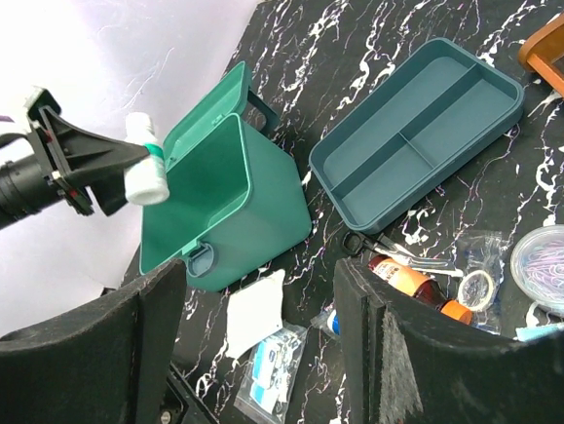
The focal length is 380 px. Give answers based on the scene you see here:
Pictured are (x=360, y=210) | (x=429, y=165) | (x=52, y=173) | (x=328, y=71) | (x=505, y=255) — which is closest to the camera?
(x=505, y=255)

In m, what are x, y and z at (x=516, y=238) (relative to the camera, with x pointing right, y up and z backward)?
(0.210, -0.024, -0.341)

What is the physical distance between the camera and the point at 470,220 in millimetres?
374

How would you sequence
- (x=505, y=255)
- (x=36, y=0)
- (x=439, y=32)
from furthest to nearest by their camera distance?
(x=36, y=0) > (x=439, y=32) > (x=505, y=255)

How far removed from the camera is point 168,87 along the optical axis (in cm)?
81.1

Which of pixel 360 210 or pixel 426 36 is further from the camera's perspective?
pixel 426 36

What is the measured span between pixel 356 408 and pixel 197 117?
2.096ft

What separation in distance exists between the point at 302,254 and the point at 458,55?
29.7 cm

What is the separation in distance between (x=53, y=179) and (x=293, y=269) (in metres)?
0.292

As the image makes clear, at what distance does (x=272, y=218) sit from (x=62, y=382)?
38.0 centimetres

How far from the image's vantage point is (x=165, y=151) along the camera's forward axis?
26.92 inches

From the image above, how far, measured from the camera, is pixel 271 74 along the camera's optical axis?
711 mm

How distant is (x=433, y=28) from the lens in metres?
0.495

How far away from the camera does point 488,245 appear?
0.333m

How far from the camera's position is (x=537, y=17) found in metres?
0.407

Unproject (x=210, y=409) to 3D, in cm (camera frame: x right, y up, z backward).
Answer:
(-9.6, -26.7, -50.8)

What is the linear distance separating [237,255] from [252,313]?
0.077 metres

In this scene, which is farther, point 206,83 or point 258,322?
point 206,83

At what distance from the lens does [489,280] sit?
33.2 centimetres

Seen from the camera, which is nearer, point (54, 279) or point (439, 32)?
point (439, 32)

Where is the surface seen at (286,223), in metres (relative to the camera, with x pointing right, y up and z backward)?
(0.006, -0.014, -0.460)

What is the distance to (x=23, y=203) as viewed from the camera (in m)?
0.390

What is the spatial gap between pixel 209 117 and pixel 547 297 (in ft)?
1.830
